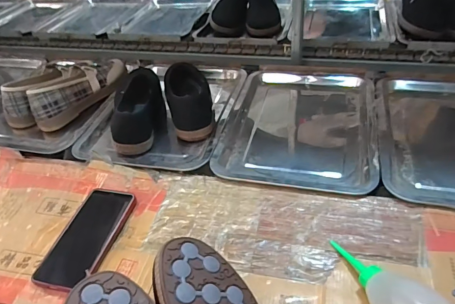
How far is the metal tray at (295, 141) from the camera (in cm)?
66.4
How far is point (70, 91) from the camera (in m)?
0.725
